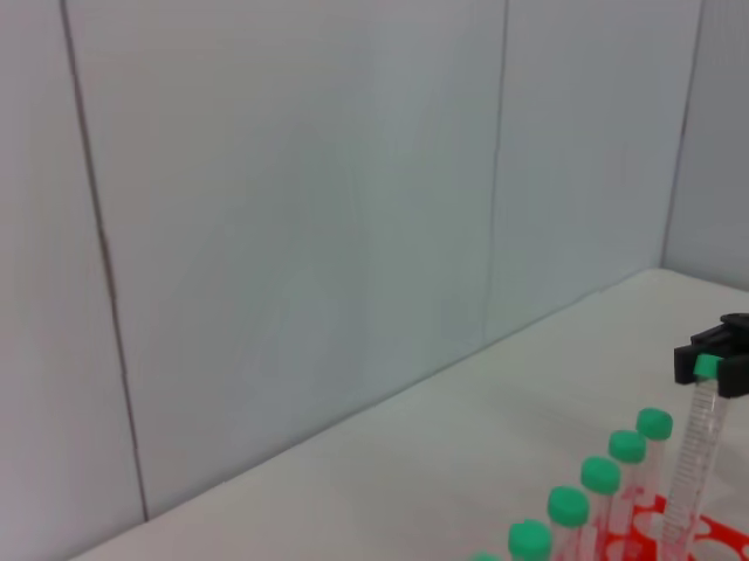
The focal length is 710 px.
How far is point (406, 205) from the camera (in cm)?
61.1
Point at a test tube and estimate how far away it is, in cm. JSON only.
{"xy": [568, 507], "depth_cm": 37.5}
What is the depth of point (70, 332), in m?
0.448
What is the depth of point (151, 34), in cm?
42.1
